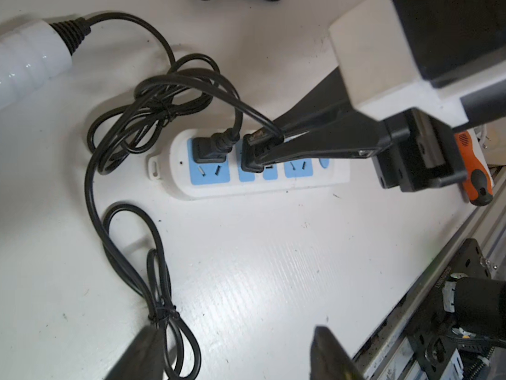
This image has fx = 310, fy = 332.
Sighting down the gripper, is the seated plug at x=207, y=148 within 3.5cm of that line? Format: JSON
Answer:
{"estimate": true}
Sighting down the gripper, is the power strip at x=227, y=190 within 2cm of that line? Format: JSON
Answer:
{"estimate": false}
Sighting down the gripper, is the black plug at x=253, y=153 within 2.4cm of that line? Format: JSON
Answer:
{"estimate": true}
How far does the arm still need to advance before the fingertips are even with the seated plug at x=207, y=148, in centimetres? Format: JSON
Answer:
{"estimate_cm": 14.8}
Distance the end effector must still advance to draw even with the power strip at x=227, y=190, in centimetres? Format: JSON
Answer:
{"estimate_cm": 14.6}
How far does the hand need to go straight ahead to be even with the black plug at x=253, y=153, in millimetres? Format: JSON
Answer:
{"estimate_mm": 142}
